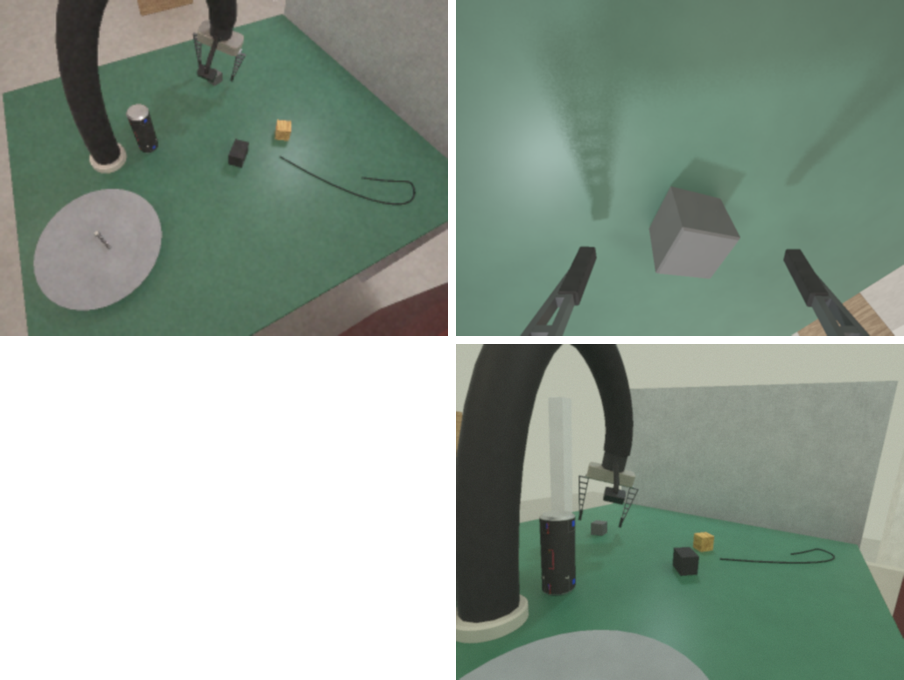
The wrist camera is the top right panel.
Query: What is the distance between point <865, 25> and the cube near <691, 235>, measured point to point?
A) 11.4 in
B) 7.6 in
C) 3.4 in
D) 5.1 in
Result: D
Query: camera to point <695, 281> longer than camera to point <865, 25>?
A) No
B) Yes
Result: B
Query: Which is closer: point <641, 106>, point <836, 115>?
A) point <836, 115>
B) point <641, 106>
Result: B
Query: Which is the closer of the two, point <758, 214> or the cube near <691, 235>?
A) the cube near <691, 235>
B) point <758, 214>
Result: A
Query: checking depth order, point <496, 190> or point <586, 328> nearer the camera?
A) point <496, 190>
B) point <586, 328>
Result: A
